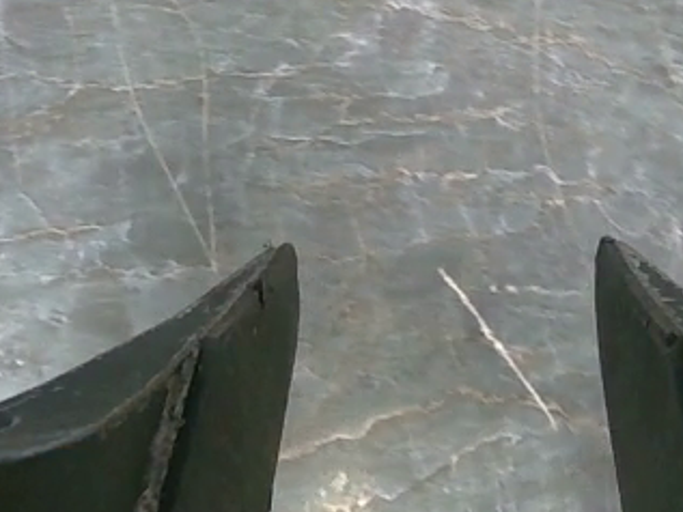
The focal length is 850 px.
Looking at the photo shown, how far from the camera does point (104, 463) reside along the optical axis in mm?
73

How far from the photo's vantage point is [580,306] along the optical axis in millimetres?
303

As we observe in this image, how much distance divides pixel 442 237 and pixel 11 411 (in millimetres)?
215

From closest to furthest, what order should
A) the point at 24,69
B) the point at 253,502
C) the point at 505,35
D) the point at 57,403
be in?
the point at 57,403 → the point at 253,502 → the point at 24,69 → the point at 505,35

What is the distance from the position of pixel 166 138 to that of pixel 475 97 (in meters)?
0.107

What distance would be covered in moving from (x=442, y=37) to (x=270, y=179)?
0.082 meters

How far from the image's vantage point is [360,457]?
27.6 cm

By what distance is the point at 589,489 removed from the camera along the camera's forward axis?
0.978 ft

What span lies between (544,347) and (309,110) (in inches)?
4.58

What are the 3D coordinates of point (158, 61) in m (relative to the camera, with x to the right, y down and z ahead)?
(-0.056, -0.061, 0.268)

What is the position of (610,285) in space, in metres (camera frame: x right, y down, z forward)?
(0.042, 0.005, 0.130)

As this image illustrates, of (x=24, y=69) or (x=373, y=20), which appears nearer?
(x=24, y=69)

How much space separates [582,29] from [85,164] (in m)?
0.187

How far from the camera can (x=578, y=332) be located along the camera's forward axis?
0.302 meters

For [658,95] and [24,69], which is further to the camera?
[658,95]

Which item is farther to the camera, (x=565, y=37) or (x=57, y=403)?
(x=565, y=37)

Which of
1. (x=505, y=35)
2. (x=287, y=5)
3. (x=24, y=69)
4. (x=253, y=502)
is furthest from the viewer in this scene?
(x=505, y=35)

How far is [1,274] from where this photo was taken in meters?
0.252

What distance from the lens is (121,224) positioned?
261 millimetres

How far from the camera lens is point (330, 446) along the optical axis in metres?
0.274

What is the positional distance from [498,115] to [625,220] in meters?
0.065

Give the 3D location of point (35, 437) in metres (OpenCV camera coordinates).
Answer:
(-0.025, 0.015, 0.076)

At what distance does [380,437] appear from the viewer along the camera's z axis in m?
0.278
